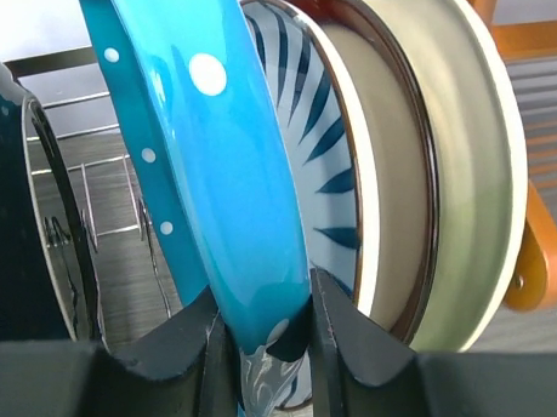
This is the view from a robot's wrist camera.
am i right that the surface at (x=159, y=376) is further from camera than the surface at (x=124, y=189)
no
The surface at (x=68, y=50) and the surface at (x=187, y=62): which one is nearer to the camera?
the surface at (x=187, y=62)
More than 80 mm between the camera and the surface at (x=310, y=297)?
yes
